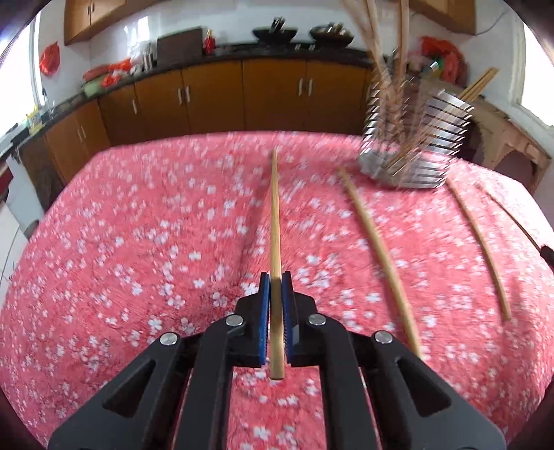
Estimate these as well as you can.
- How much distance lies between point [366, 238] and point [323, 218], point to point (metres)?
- It's about 0.044 metres.
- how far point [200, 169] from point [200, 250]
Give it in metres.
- approx 0.132 metres
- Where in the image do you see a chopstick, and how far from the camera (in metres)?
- [275, 222], 0.162 metres
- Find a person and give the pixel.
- No person in view, so I can't say.
